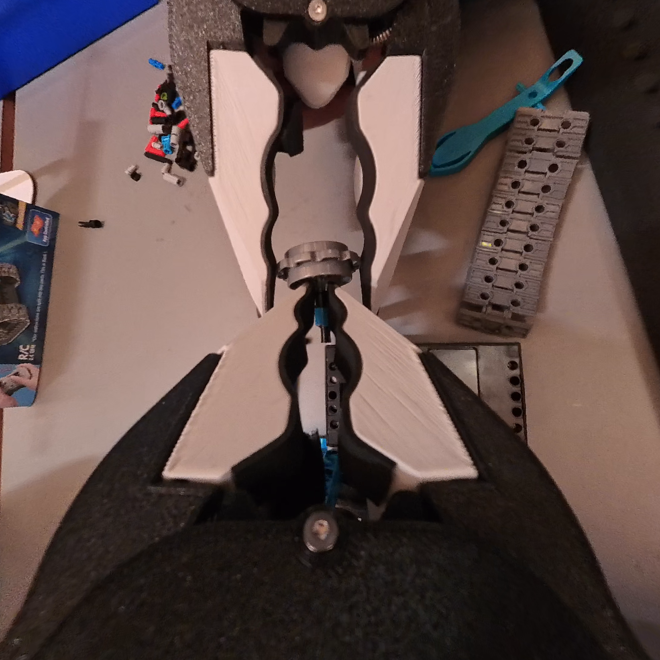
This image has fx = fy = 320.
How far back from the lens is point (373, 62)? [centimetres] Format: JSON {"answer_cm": 12.7}
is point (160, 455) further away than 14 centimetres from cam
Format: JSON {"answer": false}
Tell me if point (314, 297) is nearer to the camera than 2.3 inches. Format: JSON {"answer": false}
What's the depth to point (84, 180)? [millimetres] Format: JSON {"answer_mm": 308}
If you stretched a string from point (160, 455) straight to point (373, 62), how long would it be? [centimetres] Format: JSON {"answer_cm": 15.5}
